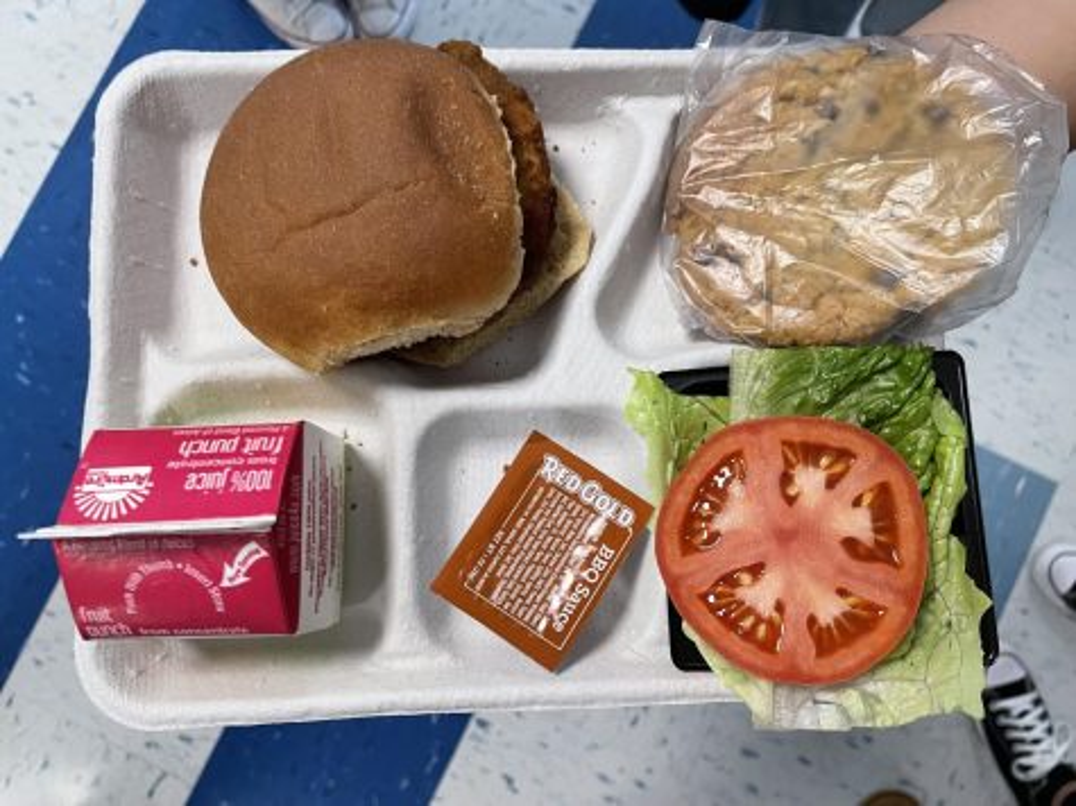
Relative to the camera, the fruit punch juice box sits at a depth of 0.428 meters.
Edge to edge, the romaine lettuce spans 0.094 meters.
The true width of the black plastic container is 0.101 meters.
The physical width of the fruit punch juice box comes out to 0.059 meters.
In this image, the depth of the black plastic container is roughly 0.472 meters.
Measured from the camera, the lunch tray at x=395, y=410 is 0.501 meters away.
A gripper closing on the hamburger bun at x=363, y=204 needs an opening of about 0.098 meters.
